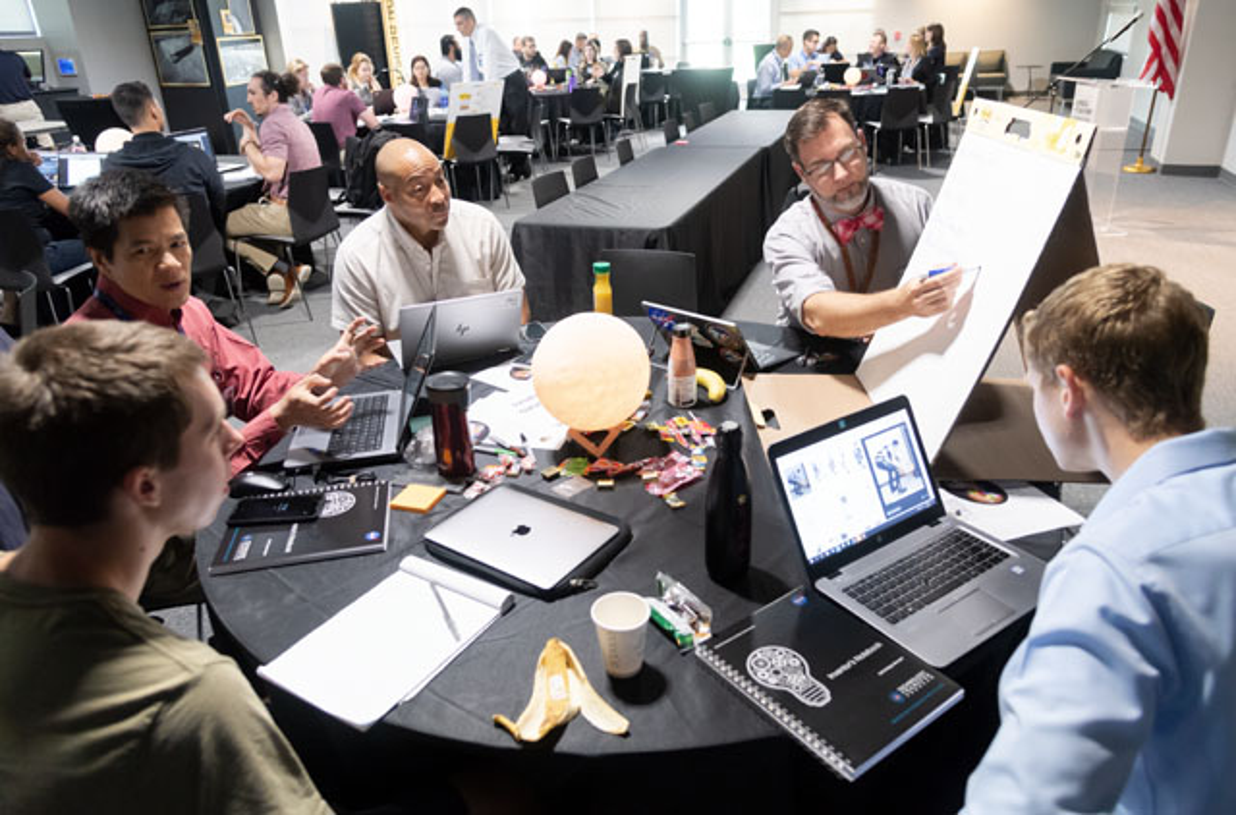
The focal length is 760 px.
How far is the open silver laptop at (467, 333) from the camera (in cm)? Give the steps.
Edge pixels: (398, 341), (522, 323)
True span across the view ≈ 35.2 cm
Span in the image = sqrt((522 - 398)^2 + (341 - 323)^2) = 125 px
Distance from the camera = focal length * true span / span in the image = 760 * 35.2 / 125 = 214.0 cm
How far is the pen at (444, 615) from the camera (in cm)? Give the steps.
Edge pixels: (431, 582), (458, 641)
True span across the view ≈ 10.7 cm
Span in the image = sqrt((458 - 431)^2 + (641 - 582)^2) = 65 px
Distance from the camera = focal length * true span / span in the image = 760 * 10.7 / 65 = 125.1 cm
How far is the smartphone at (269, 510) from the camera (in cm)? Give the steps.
Edge pixels: (231, 512), (323, 505)
True span across the view ≈ 18.6 cm
Span in the image = sqrt((323 - 231)^2 + (512 - 505)^2) = 92 px
Distance from the camera = focal length * true span / span in the image = 760 * 18.6 / 92 = 153.7 cm
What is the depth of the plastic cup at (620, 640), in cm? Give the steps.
Edge pixels: (620, 590), (620, 679)
True span across the view ≈ 12.7 cm
Span in the image = 679 - 590 = 89 px
Distance from the camera = focal length * true span / span in the image = 760 * 12.7 / 89 = 108.4 cm
